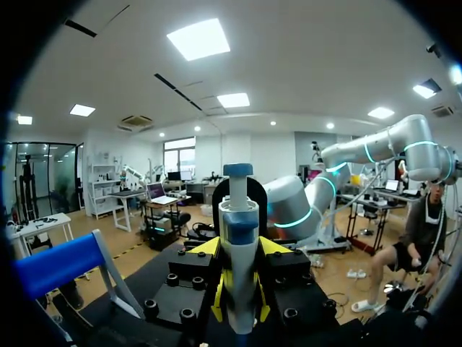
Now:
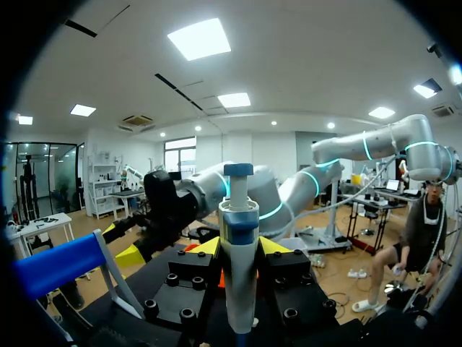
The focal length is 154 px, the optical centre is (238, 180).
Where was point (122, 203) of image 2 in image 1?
[121, 203]
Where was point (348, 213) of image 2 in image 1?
[347, 213]
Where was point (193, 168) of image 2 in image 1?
[192, 168]
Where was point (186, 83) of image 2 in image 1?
[185, 83]
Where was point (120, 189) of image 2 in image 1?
[119, 189]
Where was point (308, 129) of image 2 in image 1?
[307, 130]
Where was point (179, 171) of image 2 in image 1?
[178, 171]
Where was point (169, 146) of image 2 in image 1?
[168, 146]
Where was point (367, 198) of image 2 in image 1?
[366, 198]
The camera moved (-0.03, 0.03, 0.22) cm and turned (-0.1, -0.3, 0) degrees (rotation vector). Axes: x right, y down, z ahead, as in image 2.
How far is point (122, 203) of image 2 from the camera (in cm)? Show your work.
Same point in image 1: (121, 203)
Lens distortion: too large to triangulate
Estimated depth ≈ 387.8 cm
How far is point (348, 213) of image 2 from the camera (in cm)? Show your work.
Same point in image 1: (347, 213)
Lens distortion: too large to triangulate
Estimated depth ≈ 333.0 cm
